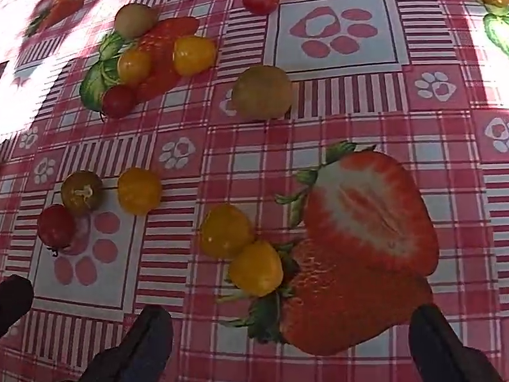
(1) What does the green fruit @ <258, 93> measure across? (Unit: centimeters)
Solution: About 2.9 centimeters.
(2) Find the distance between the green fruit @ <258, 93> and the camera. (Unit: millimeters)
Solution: About 167 millimeters.
